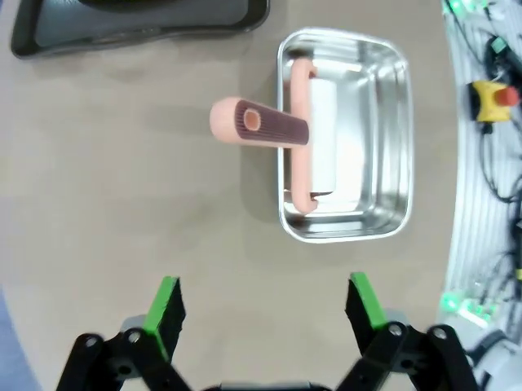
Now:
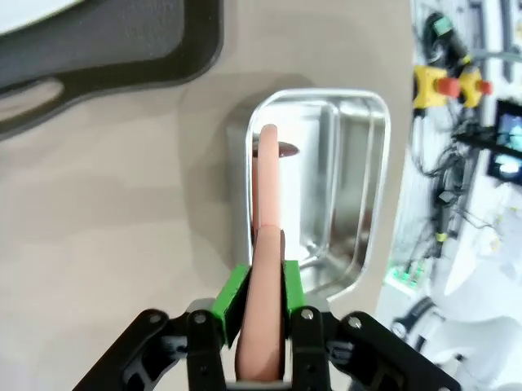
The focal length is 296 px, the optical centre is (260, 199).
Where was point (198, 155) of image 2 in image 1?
[254, 93]
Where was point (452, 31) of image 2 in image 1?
[507, 48]
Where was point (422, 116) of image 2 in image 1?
[490, 132]
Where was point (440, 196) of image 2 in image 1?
[518, 225]
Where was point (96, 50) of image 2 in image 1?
[188, 17]
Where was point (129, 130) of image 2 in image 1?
[205, 69]
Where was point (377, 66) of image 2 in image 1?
[411, 48]
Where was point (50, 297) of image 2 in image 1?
[114, 191]
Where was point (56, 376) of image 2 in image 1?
[90, 282]
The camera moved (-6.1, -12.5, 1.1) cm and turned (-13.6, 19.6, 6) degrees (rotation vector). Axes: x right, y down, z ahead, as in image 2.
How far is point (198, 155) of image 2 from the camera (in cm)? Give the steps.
In image 1: (254, 93)
Lens distortion: too large to triangulate
Depth ≈ 21.5 cm
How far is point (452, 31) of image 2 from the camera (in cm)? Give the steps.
In image 1: (507, 48)
Lens distortion: too large to triangulate
Depth ≈ 44.3 cm
